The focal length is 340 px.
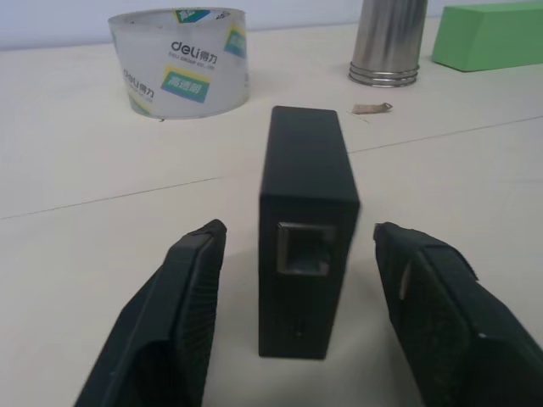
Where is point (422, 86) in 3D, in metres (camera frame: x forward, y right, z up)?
(0.311, 0.141, 0.111)

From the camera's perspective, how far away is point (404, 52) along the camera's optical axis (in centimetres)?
28.8

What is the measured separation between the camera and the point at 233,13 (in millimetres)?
238

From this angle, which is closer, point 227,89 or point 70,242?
point 70,242

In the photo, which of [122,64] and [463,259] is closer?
[463,259]

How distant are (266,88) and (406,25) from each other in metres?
0.129

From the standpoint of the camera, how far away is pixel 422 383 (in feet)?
0.248

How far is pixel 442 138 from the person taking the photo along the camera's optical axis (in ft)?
0.747

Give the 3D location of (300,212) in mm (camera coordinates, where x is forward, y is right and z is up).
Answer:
(69, 6, -2)

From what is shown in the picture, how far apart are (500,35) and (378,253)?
33.8cm

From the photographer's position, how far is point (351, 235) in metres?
0.070

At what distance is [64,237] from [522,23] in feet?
1.363

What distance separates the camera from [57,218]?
15.8 centimetres

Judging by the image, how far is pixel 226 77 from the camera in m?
0.248

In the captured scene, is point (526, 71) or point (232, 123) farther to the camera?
point (526, 71)

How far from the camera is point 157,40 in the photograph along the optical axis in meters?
0.214

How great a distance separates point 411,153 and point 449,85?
155mm
